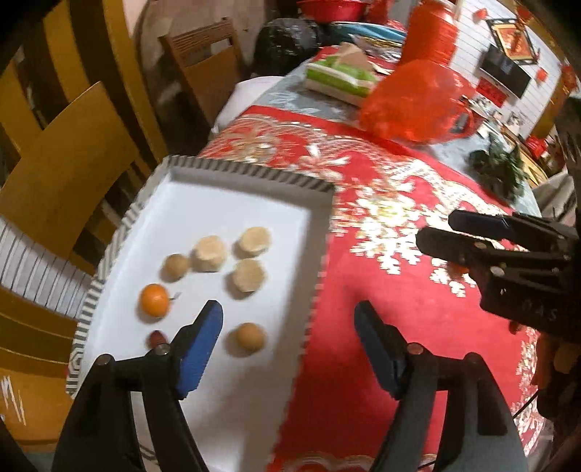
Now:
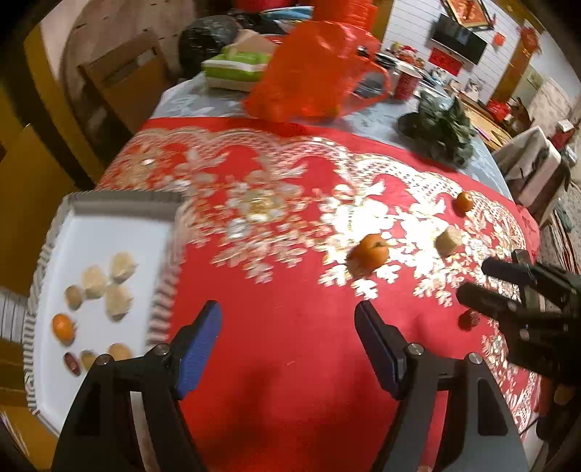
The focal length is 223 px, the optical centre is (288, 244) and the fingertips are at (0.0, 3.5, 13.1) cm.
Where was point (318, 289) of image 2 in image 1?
[430, 284]
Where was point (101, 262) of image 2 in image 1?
[219, 235]
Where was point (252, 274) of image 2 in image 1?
[385, 266]
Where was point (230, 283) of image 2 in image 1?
[369, 271]
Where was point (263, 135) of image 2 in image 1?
[375, 148]
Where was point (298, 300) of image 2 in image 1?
[418, 291]
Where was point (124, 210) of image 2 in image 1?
[249, 187]
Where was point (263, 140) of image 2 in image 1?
[377, 153]
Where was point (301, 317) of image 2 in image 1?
[420, 305]
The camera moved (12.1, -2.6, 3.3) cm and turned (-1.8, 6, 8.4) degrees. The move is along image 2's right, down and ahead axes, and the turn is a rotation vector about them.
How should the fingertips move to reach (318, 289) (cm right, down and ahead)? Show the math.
Same point in image 1: (430, 284)
Lens distortion: too large to triangulate
Depth ≈ 20.9 cm
Right of the camera = (x - centre x) * depth / focal length = (318 - 288) * 20.9 / 223 = 2.8 cm
Down from the camera = (y - centre y) * depth / focal length = (289 - 244) * 20.9 / 223 = 4.2 cm
From the fingertips = (right, down, depth) - fingertips = (2.8, 4.2, 20.9) - (0.0, 3.5, 13.1) = (2.8, 0.7, 7.8) cm
Would closing now pinch that exact spot? no
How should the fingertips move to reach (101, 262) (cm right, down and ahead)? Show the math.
Same point in image 1: (219, 235)
Lens distortion: too large to triangulate
Depth ≈ 19.7 cm
Right of the camera ≈ -22.5 cm
Down from the camera ≈ 2.2 cm
From the fingertips = (right, down, depth) - fingertips = (-22.5, 2.2, 19.7) - (0.0, 3.5, 13.1) = (-22.5, -1.3, 6.6) cm
Would closing now pinch that exact spot? no
